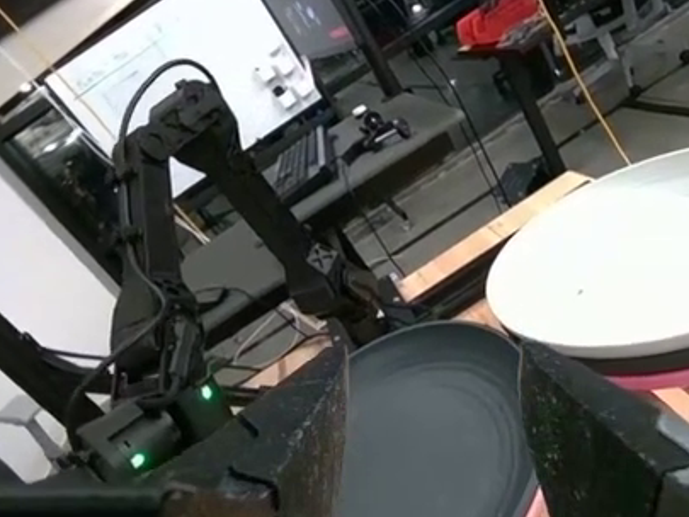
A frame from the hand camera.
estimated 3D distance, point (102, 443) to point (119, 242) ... 186 millimetres
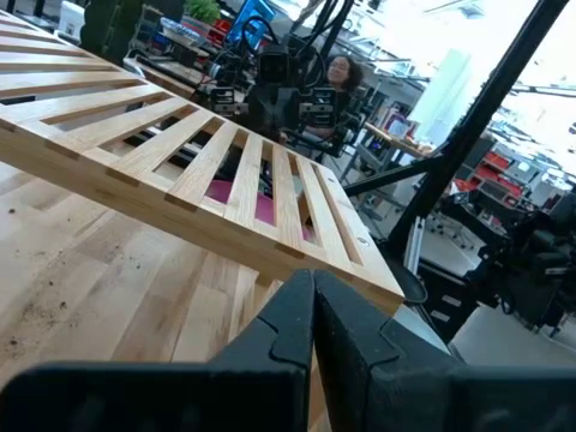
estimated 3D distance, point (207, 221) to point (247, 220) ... 22 millimetres
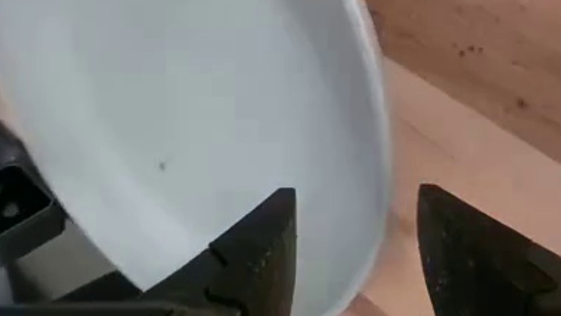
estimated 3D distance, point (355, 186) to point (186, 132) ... 76 millimetres
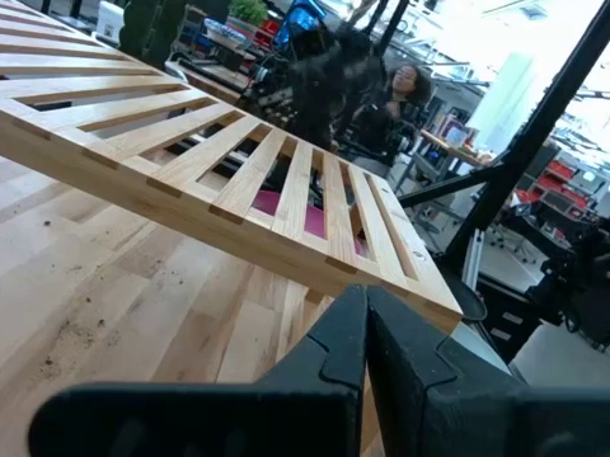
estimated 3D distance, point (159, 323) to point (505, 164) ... 656 millimetres
